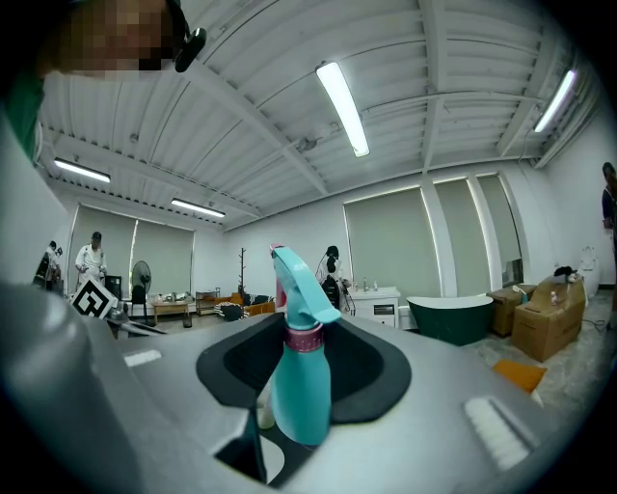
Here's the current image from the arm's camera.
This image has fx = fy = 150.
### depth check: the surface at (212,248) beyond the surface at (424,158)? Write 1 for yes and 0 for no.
1

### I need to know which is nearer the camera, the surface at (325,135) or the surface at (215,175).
surface at (325,135)

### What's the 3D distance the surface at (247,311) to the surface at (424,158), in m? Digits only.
4.31

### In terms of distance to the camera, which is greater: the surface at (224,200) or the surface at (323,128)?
surface at (224,200)

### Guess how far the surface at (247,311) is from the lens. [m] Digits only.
2.78

